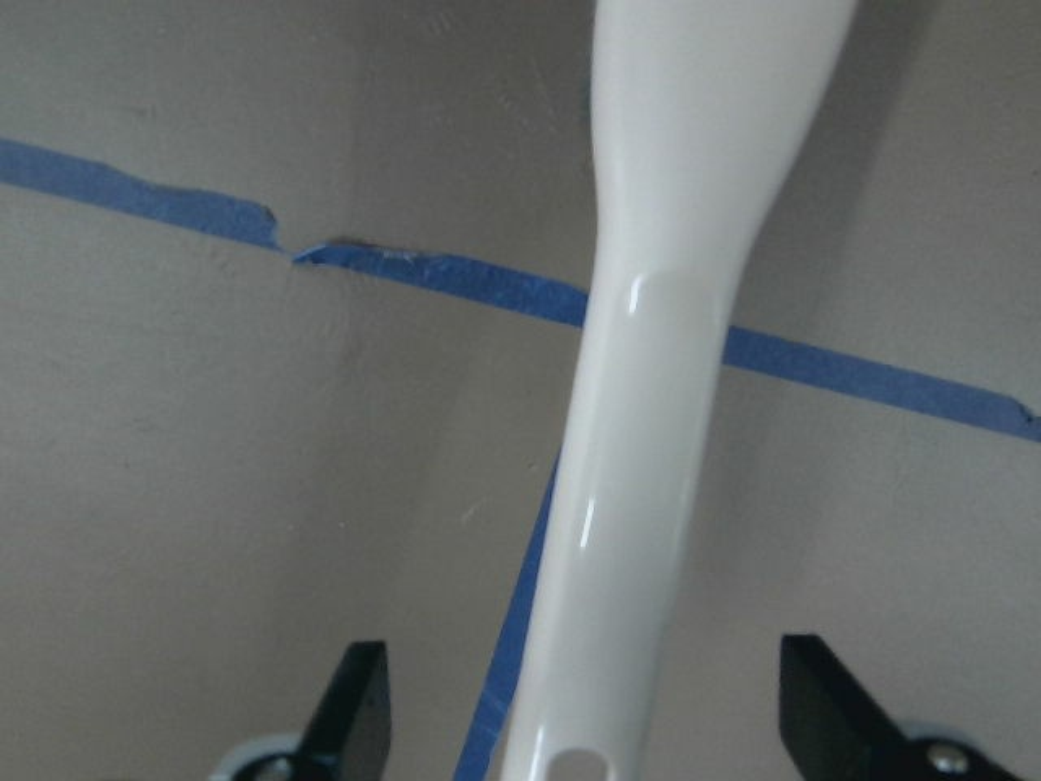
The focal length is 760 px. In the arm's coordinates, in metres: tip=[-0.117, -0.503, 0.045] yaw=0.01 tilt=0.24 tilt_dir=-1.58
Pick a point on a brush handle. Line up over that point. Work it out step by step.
Brush handle: pixel (706, 85)
Where the gripper would land: (580, 665)
Gap right in the picture ≈ 0.019 m
Gap up in the picture ≈ 0.114 m
Picture right, in the arm's axes = (cos(yaw), sin(yaw)) = (cos(0.01), sin(0.01)) = (1.000, 0.010)
Picture up, in the arm's axes = (-sin(yaw), cos(yaw)) = (-0.010, 1.000)
Move = gap right × picture right + gap up × picture up = 0.019 × (1.000, 0.010) + 0.114 × (-0.010, 1.000) = (0.018, 0.114) m
Target = tip + move = (-0.117, -0.503) + (0.018, 0.114) = (-0.099, -0.389) m
Distance to move = √(0.018² + 0.114²) = 0.115 m
Lined up before moving (within 0.02 m)? 0.115 ≥ 0.02, so no
